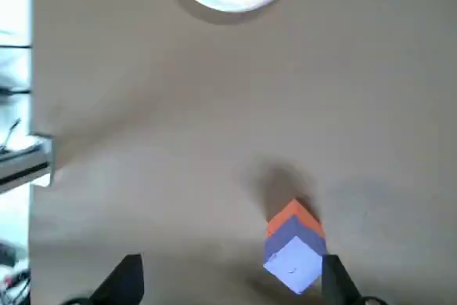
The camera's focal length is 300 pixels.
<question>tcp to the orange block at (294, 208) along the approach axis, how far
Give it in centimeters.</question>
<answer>The fingertips would come level with the orange block at (294, 208) after a forward move of 28.6cm.</answer>
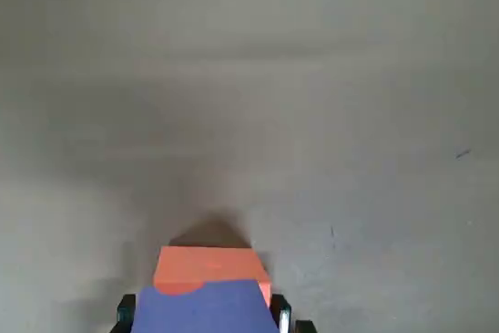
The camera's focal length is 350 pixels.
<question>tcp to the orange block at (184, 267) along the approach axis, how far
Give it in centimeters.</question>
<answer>The fingertips would come level with the orange block at (184, 267) after a forward move of 3.5cm.</answer>
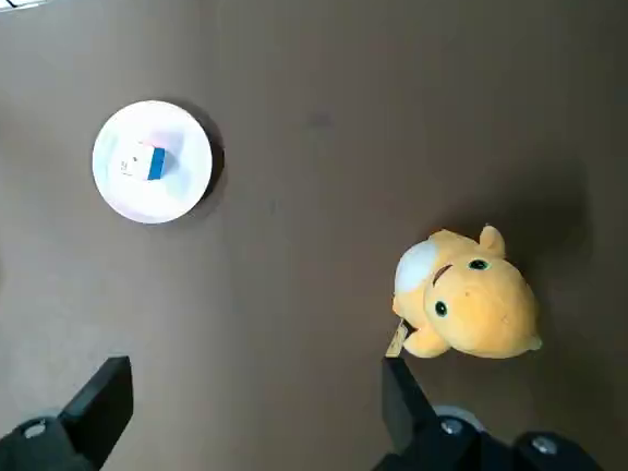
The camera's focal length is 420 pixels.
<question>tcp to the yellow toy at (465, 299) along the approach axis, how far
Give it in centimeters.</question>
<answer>The fingertips would come level with the yellow toy at (465, 299) after a forward move of 26.4cm.</answer>
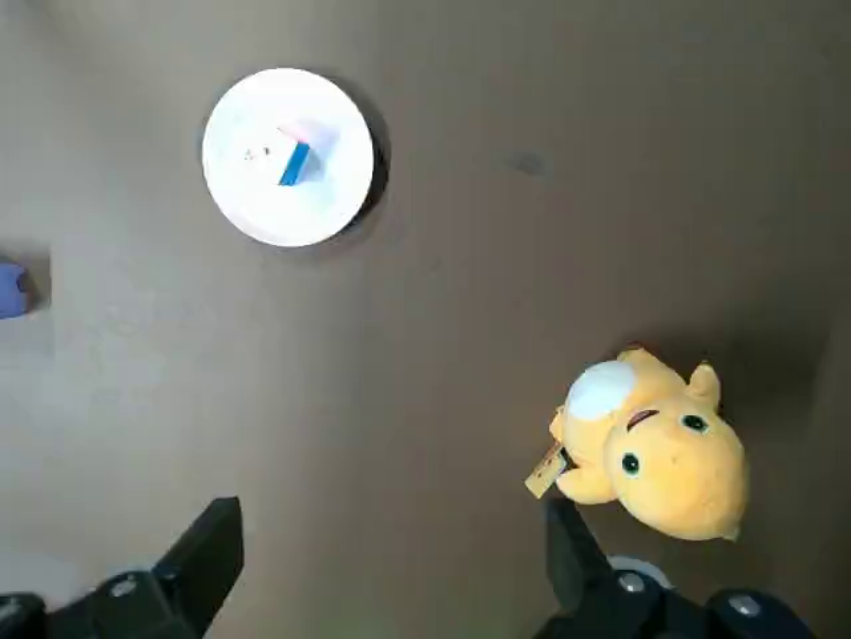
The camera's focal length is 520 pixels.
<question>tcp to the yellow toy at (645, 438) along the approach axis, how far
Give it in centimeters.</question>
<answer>The fingertips would come level with the yellow toy at (645, 438) after a forward move of 25.8cm.</answer>
